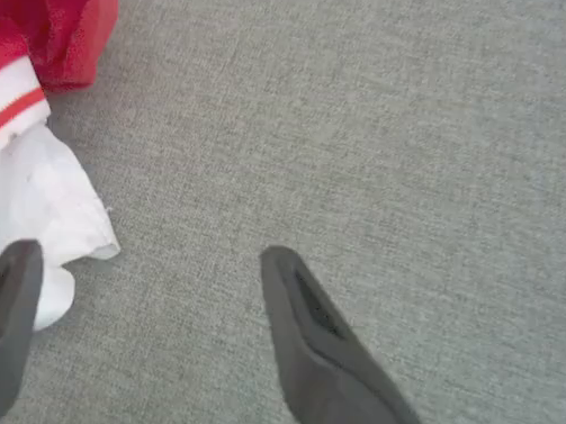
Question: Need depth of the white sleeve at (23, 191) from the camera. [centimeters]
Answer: 13.9 cm.

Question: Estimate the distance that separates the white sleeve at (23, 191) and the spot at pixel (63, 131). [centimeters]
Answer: 4.5 cm.

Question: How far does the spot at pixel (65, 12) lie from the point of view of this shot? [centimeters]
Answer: 14.7 cm.

